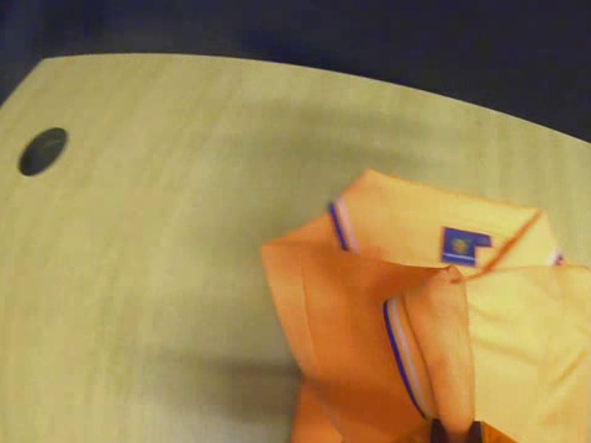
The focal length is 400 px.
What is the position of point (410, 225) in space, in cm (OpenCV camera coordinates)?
(8.5, 0.3, 28.4)

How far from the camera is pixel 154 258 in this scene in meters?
0.290

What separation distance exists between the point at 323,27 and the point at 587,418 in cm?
45.0

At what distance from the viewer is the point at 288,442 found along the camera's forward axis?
0.710ft

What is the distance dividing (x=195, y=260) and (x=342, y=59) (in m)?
0.254

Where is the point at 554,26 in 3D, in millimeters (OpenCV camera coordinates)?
(186, -195, 239)

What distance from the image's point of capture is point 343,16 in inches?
12.62

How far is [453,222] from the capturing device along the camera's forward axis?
0.933ft

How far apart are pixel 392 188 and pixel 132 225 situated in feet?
0.701

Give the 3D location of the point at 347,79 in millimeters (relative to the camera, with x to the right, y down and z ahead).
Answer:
(41, -166, 386)

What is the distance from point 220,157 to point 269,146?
4.4cm

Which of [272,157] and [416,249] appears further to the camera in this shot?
[272,157]

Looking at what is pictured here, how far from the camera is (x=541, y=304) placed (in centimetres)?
24.4

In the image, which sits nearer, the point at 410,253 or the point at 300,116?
the point at 410,253

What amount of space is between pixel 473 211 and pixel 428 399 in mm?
202

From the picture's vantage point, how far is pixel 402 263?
0.868 ft

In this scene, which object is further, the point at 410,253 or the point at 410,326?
the point at 410,253

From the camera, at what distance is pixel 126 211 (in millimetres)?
313

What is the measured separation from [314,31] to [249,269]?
25.6 centimetres

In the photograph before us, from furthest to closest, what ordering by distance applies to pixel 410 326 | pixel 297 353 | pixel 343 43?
pixel 343 43
pixel 297 353
pixel 410 326

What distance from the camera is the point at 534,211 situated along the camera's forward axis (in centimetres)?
28.7

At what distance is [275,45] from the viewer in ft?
1.246

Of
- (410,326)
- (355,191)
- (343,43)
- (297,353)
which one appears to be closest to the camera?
(410,326)
